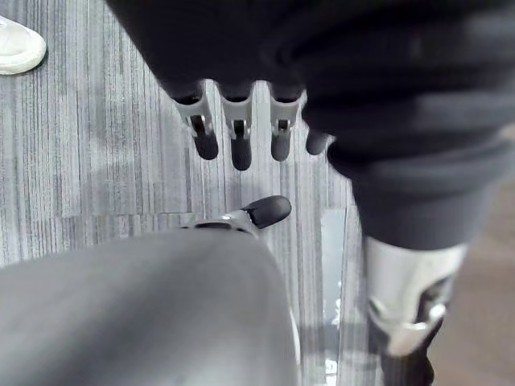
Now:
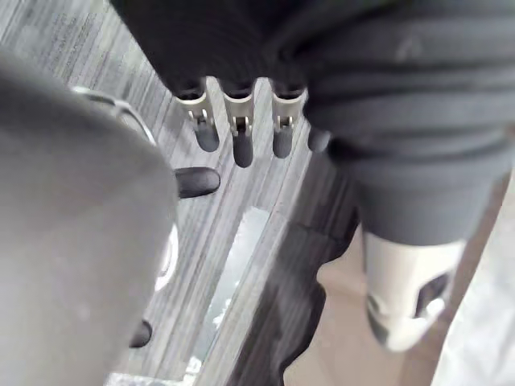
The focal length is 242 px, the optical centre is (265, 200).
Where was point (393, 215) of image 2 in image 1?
on the gripper
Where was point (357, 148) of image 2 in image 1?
on the gripper
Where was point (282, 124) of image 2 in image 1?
on the gripper
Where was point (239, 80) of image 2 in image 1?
on the gripper
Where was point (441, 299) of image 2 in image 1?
on the gripper
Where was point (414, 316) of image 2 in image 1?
on the gripper
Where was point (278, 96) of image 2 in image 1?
on the gripper
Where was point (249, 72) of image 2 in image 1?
on the gripper
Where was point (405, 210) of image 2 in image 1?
on the gripper
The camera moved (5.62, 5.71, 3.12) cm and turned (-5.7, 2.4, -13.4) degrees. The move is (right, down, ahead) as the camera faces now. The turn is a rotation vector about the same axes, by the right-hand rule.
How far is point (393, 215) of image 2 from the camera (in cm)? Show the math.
In image 1: it moves with the camera, so can't triangulate
Depth by eye ≈ 6.5 cm
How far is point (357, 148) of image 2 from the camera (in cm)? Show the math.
In image 1: it moves with the camera, so can't triangulate
Depth by eye ≈ 6.1 cm
